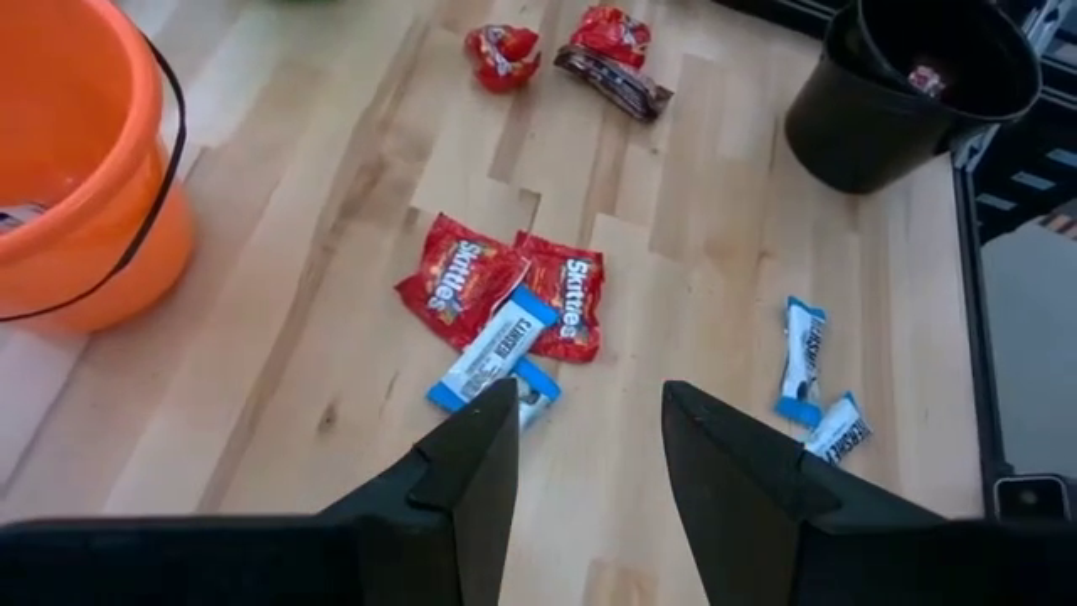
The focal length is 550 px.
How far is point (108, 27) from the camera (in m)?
0.243
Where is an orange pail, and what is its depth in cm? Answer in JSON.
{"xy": [95, 258], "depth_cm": 23.3}
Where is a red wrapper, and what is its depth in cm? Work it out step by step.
Position in the image: (473, 268)
Edge pixels: (431, 329), (485, 238)
Apparent size = sqrt((485 - 431)**2 + (329 - 238)**2) = 106 px
Real size ~ 7.3 cm
Depth = focal length * real size / apparent size = 550 * 7.3 / 106 = 37.9 cm
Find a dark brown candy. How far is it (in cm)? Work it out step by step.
Position in the image: (630, 90)
Edge pixels: (560, 47), (662, 110)
Apparent size = sqrt((662 - 560)**2 + (110 - 47)**2) = 120 px
Real size ~ 9.7 cm
Depth = focal length * real size / apparent size = 550 * 9.7 / 120 = 44.5 cm
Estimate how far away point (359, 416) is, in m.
0.326
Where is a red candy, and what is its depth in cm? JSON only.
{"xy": [611, 32], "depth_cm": 45.4}
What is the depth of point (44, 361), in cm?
30.3
